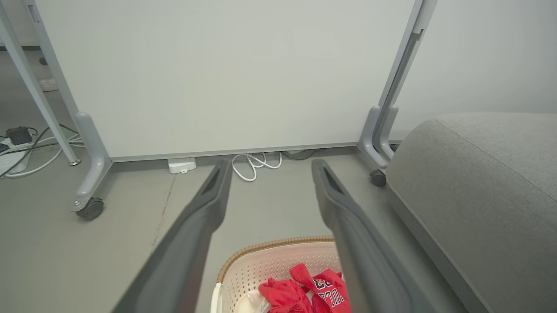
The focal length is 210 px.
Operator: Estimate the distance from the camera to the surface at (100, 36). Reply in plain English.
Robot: The range from the camera to the surface at (100, 36) is 0.488 meters.
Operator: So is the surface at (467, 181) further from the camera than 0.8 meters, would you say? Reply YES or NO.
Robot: NO
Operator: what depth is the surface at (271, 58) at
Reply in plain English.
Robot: The surface at (271, 58) appears at a camera distance of 0.605 meters.
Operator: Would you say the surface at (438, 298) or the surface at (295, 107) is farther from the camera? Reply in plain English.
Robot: Of the surface at (438, 298) and the surface at (295, 107), the one farther from the camera is the surface at (295, 107).
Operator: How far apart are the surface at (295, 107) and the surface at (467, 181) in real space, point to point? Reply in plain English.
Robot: The distance separating the surface at (295, 107) and the surface at (467, 181) is roughly 0.487 meters.
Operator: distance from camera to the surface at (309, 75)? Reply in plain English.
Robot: The surface at (309, 75) lies at roughly 0.659 meters from the camera.
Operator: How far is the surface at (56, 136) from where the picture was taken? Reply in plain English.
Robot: The camera is separated from the surface at (56, 136) by 0.692 meters.
